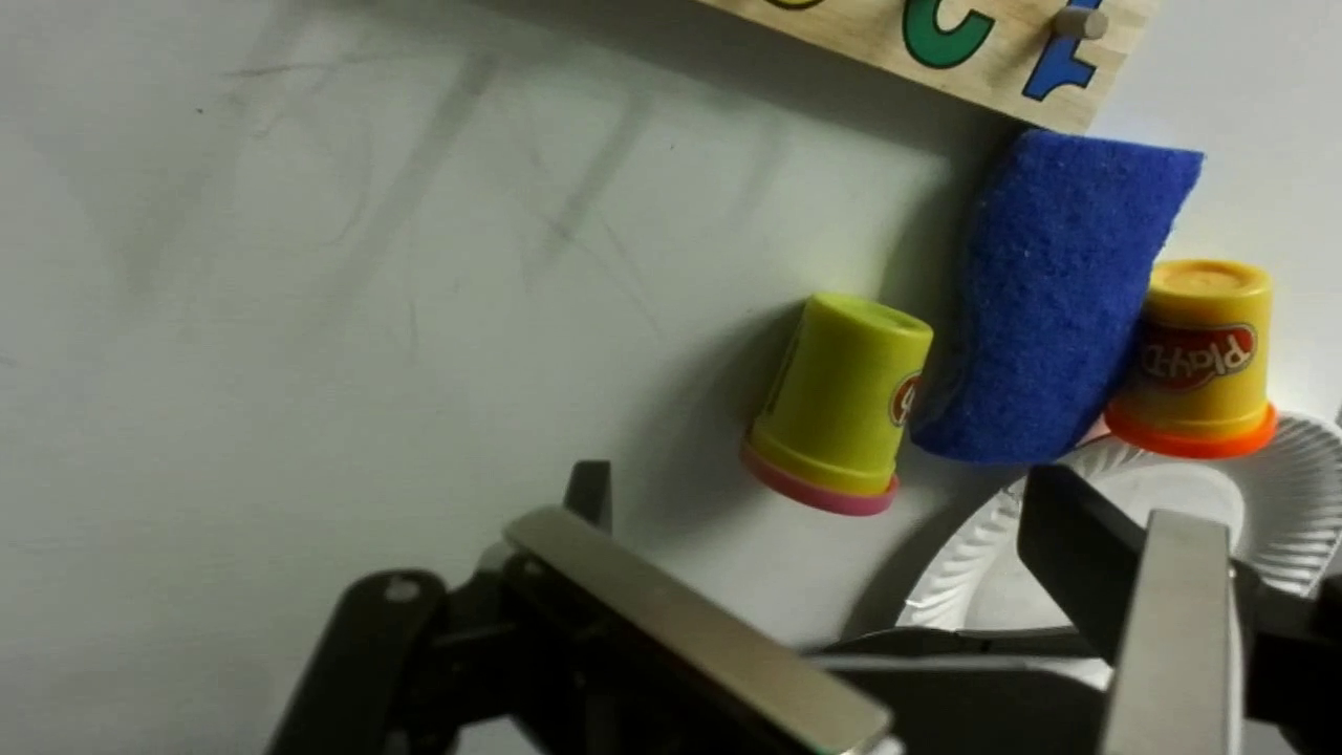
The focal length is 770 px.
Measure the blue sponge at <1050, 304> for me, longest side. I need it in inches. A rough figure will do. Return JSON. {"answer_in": 4}
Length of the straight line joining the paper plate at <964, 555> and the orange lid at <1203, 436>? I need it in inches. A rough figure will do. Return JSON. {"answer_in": 4}
